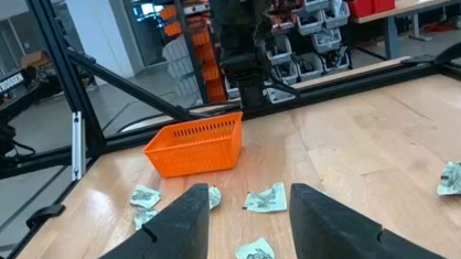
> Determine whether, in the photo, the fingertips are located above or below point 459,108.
The fingertips appear below point 459,108 in the photo.
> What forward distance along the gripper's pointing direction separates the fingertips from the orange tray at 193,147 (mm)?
Along the tool axis, the orange tray at 193,147 sits beyond the tool tip by 405 millimeters.
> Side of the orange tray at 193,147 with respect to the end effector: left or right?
In this image, the orange tray at 193,147 sits on the gripper's left.
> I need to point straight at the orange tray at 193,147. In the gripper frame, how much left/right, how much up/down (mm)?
To line the gripper up with the orange tray at 193,147 in its own frame, it should move 43 millimeters left and 145 millimeters down.
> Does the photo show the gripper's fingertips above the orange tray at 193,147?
No.
